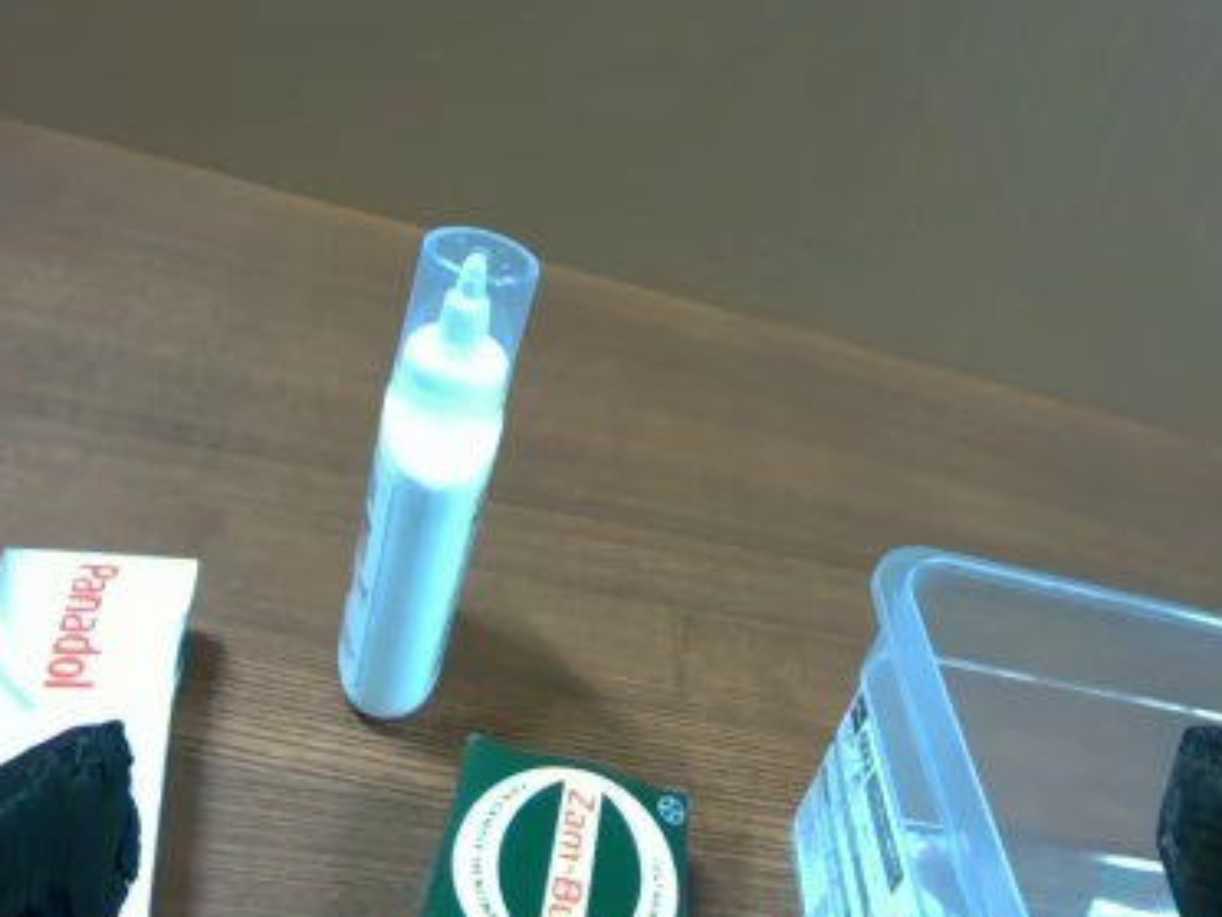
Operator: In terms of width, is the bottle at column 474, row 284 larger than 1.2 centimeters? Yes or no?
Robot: Yes.
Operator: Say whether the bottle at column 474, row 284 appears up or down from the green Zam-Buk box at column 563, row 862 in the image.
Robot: up
